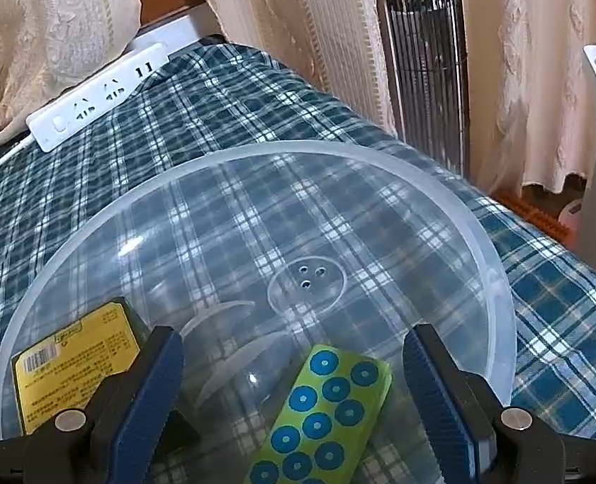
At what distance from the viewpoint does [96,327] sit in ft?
0.549

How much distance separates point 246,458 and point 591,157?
1263mm

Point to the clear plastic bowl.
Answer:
[496, 288]

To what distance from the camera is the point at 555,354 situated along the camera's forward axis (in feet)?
0.462

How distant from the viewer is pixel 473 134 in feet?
2.759

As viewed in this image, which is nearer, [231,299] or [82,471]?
[82,471]

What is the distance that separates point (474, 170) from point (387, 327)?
0.826 m

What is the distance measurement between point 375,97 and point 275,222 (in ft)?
1.197

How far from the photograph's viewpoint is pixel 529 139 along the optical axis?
3.143ft

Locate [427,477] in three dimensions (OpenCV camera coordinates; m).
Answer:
(0.043, 0.079, 0.127)

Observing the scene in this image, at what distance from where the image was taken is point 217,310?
206mm

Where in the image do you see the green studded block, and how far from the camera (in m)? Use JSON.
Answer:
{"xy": [319, 429], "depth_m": 0.136}

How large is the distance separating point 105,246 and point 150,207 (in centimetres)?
3.4

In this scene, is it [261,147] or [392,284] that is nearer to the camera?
[392,284]

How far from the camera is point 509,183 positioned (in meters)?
1.012

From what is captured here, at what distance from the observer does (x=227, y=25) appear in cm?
51.9

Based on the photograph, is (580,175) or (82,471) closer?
(82,471)

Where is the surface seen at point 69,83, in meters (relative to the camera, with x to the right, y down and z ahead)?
(-0.256, -0.173, 0.416)

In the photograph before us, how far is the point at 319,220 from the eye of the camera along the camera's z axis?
0.233m
